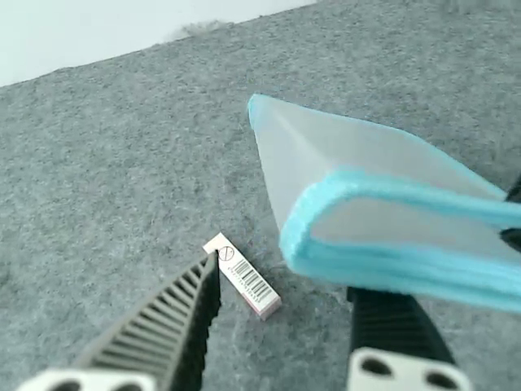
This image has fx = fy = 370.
| the small white eraser size along longest axis (cm) | 6 |
| the small white eraser distance from viewpoint (cm) | 23 |
